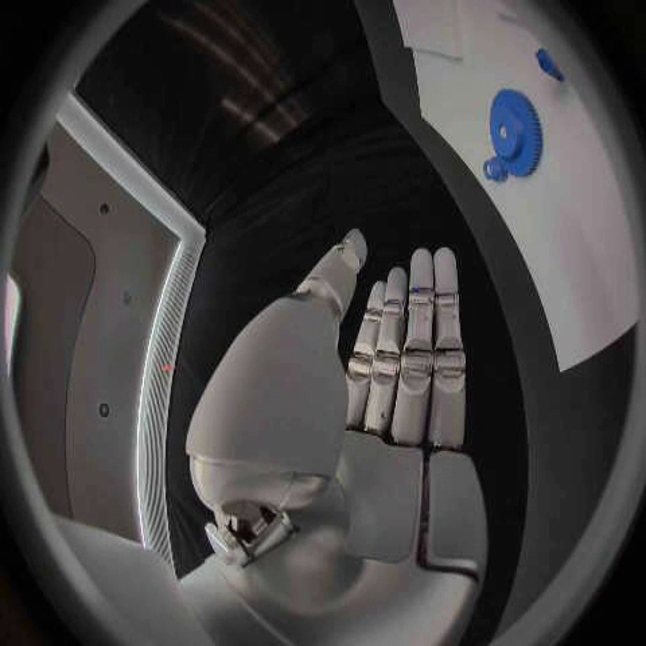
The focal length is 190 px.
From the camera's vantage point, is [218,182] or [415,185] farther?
[218,182]

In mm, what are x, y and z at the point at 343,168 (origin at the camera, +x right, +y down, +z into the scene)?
(98, -658, 835)

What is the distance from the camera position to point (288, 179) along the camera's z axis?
103.3 centimetres

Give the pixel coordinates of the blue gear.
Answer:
[516, 132]

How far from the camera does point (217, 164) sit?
3.297ft

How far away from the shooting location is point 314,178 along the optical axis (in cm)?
92.1

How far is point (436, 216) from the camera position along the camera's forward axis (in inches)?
22.34

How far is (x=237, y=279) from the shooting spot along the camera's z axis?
103.0 cm

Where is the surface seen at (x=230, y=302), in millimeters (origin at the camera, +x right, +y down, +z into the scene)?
(-565, -106, 1008)

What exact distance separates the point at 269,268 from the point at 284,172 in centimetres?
62.7

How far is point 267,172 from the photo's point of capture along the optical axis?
43.90 inches

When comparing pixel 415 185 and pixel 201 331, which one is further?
pixel 201 331

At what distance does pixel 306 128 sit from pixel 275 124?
193mm

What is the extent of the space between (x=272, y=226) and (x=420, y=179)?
0.800 meters

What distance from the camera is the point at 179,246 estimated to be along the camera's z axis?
4.124 feet

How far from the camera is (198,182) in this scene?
3.548 feet

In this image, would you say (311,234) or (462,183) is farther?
(311,234)

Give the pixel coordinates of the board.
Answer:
(571,242)

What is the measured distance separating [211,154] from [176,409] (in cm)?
154.6
